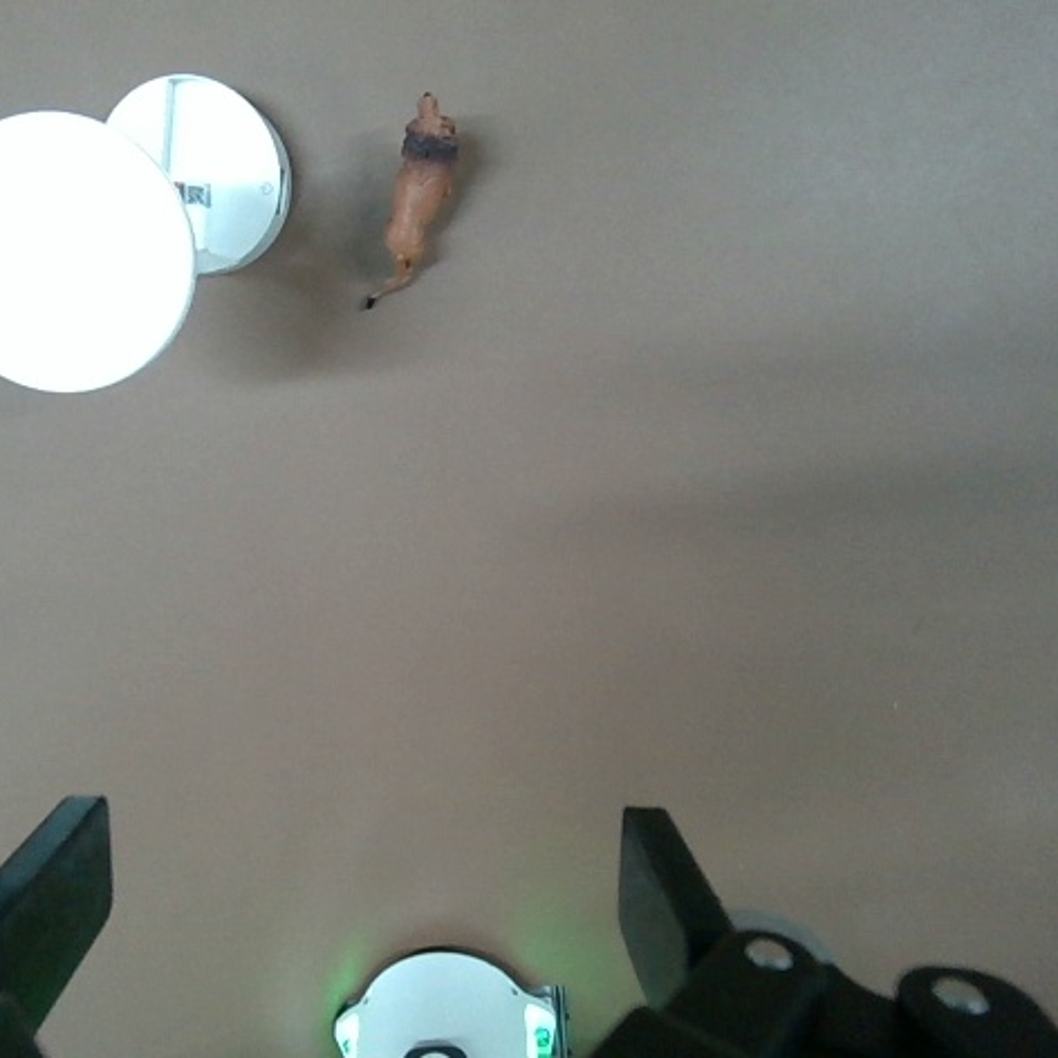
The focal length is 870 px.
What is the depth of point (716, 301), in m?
0.581
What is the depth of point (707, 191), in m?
0.563
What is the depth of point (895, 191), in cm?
56.0
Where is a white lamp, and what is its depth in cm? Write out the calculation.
Pixel: (72, 229)
Edges: (5, 119), (187, 308)
Size in the image = √((187 - 5)² + (308 - 119)²) = 262 px
True size ≈ 10.7 cm
Depth = focal length · true size / size in the image = 870 · 10.7 / 262 = 35.5 cm
